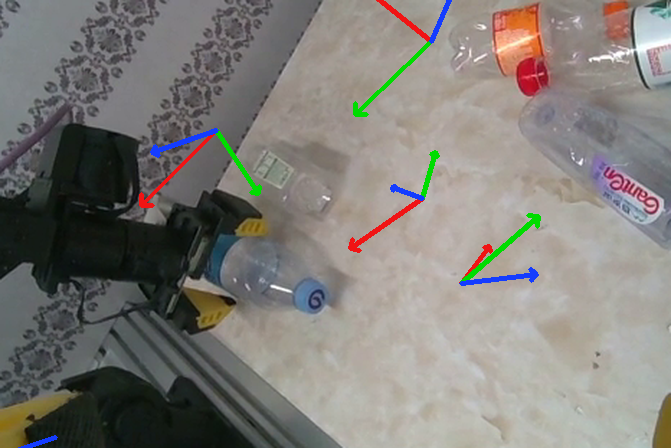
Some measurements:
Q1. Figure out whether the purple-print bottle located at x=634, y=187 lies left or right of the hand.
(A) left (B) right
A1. B

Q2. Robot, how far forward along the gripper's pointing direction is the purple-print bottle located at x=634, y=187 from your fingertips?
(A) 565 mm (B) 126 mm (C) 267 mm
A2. C

